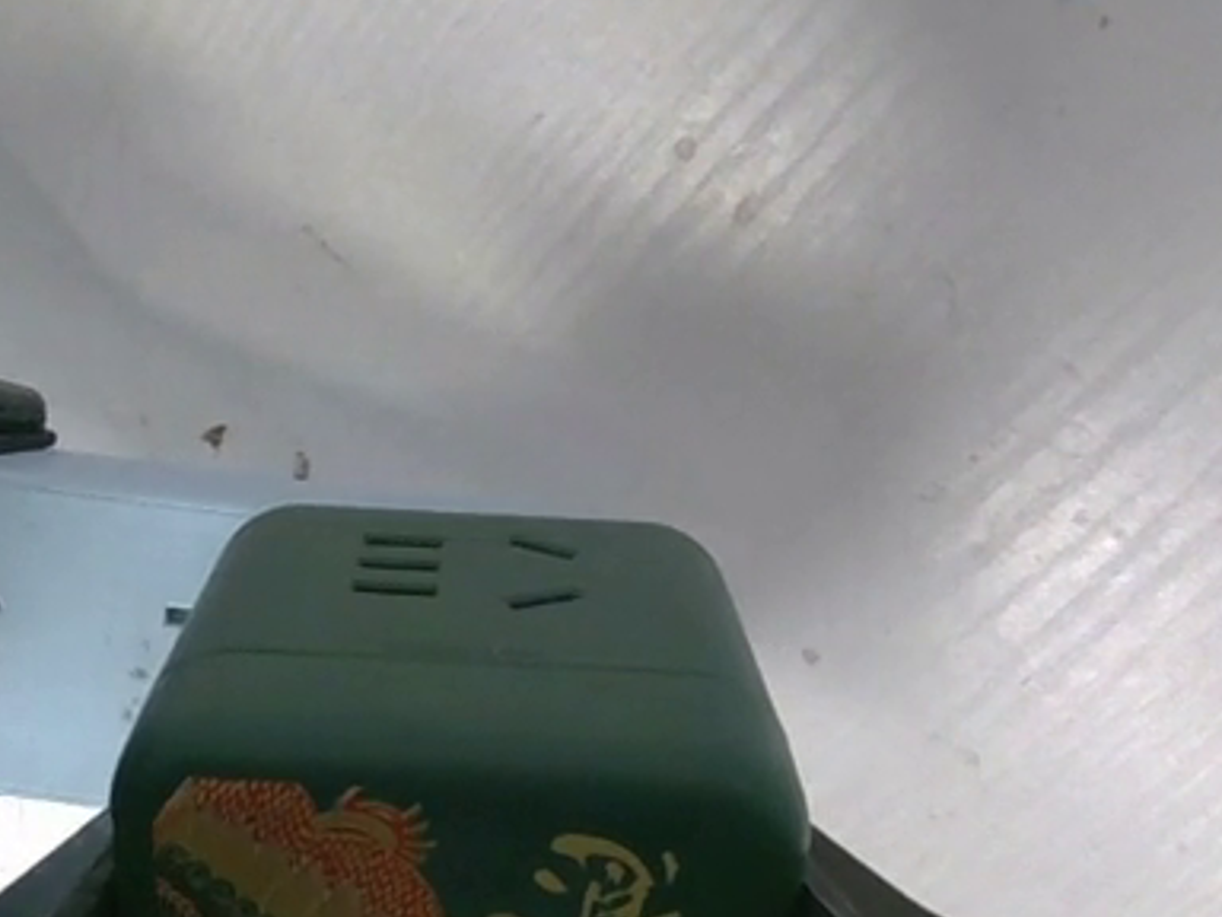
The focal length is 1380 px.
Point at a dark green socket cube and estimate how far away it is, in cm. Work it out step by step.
Location: (466, 810)
Opposite edges: (118, 870), (792, 903)
Apparent size = √((792 - 118)² + (903 - 870)²) = 675 px
Physical size ≈ 5.2 cm
Distance = focal length × physical size / apparent size = 1380 × 5.2 / 675 = 10.6 cm
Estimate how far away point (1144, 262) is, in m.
0.18
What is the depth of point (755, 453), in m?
0.20
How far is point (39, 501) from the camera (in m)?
0.17
